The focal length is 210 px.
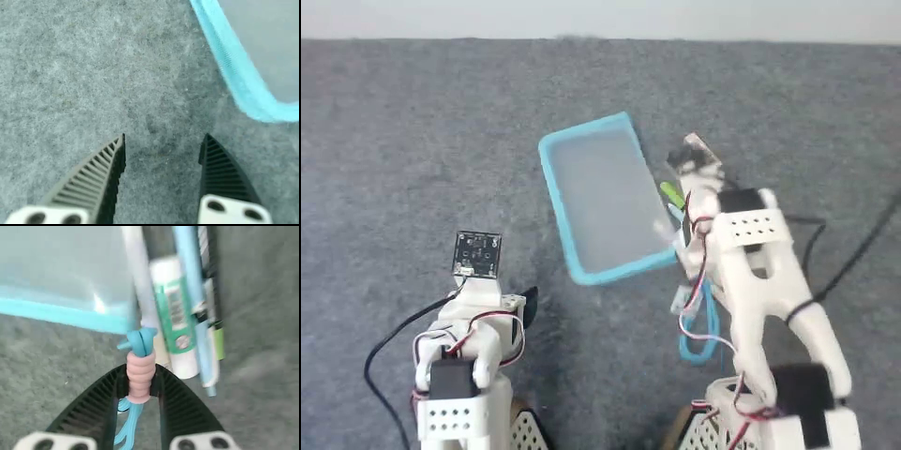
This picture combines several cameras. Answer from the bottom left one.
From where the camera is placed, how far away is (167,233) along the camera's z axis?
129 mm

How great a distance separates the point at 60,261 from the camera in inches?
5.38

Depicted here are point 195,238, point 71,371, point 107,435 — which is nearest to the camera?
point 107,435

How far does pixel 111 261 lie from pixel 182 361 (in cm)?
8.2

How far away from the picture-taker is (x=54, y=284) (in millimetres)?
143

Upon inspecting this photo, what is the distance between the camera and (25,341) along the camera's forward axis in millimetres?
160

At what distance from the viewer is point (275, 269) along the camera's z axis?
13.8 centimetres

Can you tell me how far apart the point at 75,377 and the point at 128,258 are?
10.3 cm

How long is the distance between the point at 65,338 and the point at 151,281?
79 millimetres

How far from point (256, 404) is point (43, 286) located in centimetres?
19.1

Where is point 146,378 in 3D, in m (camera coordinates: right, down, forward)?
(-0.004, 0.023, 0.121)

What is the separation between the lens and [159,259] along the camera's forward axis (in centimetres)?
13.5

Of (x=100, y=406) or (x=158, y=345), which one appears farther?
(x=158, y=345)

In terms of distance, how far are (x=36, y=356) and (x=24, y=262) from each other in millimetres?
70

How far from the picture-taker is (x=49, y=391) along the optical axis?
0.179 m

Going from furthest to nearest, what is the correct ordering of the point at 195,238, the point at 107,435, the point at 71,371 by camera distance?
the point at 71,371, the point at 195,238, the point at 107,435

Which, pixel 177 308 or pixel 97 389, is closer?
pixel 97 389

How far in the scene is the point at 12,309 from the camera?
14.9cm

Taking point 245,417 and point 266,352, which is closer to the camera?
point 266,352

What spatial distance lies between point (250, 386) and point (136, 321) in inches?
4.28

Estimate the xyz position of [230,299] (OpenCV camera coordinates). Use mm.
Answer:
(53, -27, 146)

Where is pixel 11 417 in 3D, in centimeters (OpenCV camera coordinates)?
(-12.8, 7.1, 18.9)

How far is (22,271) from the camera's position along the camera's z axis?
0.456 ft
